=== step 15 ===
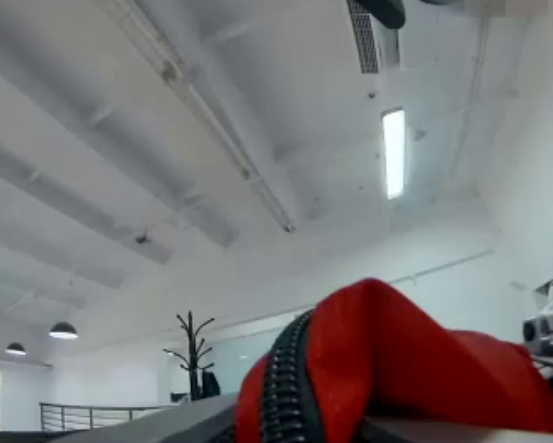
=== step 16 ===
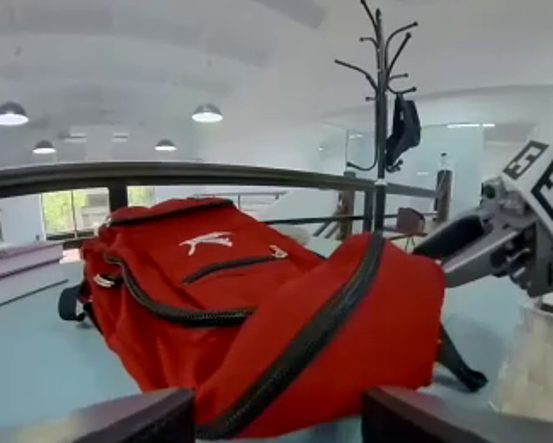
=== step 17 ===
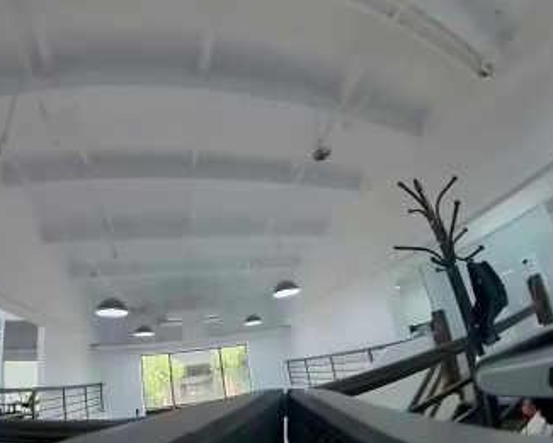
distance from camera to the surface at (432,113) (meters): 3.2
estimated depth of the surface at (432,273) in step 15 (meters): 3.2
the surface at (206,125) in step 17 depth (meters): 3.0
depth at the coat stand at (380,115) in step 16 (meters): 1.0
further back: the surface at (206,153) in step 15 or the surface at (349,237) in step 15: surface at (349,237) in step 15
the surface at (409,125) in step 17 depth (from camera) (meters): 3.3
